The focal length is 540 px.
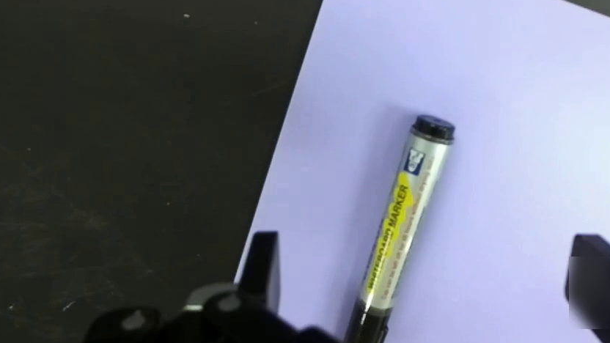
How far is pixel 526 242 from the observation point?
24.8cm

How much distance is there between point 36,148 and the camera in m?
0.25

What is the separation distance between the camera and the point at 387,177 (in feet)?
0.79

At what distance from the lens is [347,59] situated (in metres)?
0.23

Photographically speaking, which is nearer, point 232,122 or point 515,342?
point 232,122

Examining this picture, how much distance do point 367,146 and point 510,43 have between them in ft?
0.24

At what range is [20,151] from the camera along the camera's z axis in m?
0.25

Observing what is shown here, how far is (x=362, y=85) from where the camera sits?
22.8 centimetres

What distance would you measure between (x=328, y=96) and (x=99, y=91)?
3.87 inches

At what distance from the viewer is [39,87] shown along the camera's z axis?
23.7 cm

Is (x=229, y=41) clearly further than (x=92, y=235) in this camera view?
No

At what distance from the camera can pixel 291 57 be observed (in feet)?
0.74

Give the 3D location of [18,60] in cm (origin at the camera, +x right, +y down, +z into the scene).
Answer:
(-12.0, -4.6, 23.3)

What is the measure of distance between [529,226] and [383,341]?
0.303 feet

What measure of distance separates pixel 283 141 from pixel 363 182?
40mm

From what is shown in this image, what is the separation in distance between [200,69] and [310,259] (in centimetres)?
10.1

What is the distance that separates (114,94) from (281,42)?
2.98 inches

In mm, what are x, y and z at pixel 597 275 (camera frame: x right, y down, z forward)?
(78, 28, 139)

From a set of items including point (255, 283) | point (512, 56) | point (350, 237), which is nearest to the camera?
point (255, 283)

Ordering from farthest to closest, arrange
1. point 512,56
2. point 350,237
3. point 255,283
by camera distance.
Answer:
point 350,237, point 512,56, point 255,283

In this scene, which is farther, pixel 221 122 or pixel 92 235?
pixel 92 235

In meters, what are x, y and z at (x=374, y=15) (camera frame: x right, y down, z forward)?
(0.028, -0.063, 0.218)

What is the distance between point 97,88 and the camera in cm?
23.5
